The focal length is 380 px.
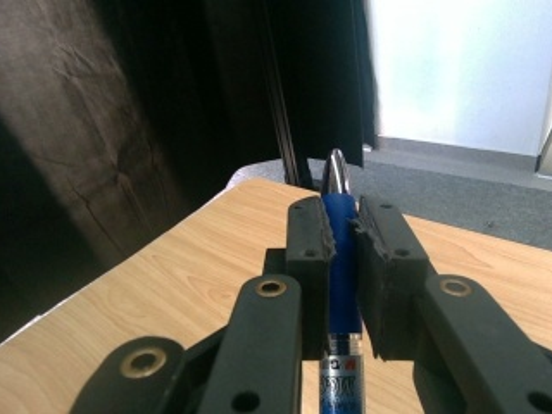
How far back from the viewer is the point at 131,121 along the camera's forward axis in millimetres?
1159

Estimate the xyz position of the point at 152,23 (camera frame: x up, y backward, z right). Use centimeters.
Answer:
(54.2, -113.5, -36.0)

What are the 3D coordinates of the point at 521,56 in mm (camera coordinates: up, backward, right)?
(560, -1306, 911)

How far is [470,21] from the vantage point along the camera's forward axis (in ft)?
4.449

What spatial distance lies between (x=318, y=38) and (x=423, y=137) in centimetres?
75.8

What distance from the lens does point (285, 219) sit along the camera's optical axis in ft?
1.604

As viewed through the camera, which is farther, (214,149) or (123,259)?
(214,149)

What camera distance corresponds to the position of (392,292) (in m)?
0.074

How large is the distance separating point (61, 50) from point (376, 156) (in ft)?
4.573

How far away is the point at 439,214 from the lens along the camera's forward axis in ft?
4.576

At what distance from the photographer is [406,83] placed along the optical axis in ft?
5.430

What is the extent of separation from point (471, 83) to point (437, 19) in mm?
290

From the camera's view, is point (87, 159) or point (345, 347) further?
point (87, 159)

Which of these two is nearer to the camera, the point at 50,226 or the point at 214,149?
the point at 50,226

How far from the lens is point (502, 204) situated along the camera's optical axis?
1.359m

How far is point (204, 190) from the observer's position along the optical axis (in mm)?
1418

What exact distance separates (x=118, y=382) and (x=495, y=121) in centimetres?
175.3
